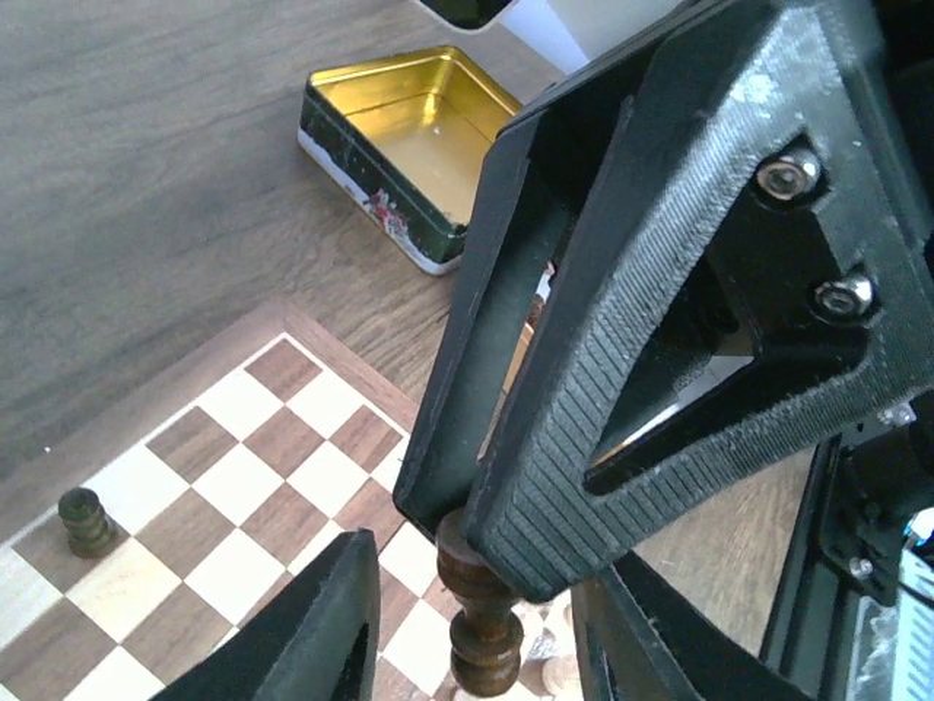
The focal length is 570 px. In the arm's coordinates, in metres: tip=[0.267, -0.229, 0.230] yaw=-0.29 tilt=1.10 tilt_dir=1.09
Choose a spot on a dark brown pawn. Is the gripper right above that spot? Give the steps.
Dark brown pawn: at (92, 533)
Where the gripper would land: (476, 563)
Offset right in the image ~ -0.096 m
Offset up in the image ~ 0.046 m
Image right, in the arm's axes = (cos(yaw), sin(yaw)) = (cos(-0.29), sin(-0.29)) = (0.958, -0.286)
Image up, in the arm's axes = (-sin(yaw), cos(yaw)) = (0.286, 0.958)
Move = offset right * image right + offset up * image up = -0.096 * (0.958, -0.286) + 0.046 * (0.286, 0.958) = (-0.079, 0.072) m
Target = tip + move = (0.267, -0.229) + (-0.079, 0.072) = (0.188, -0.157) m
Distance to move = sqrt((-0.079)**2 + 0.072**2) = 0.107 m
Lined up (within 0.02 m)? 0.107 >= 0.02, so no
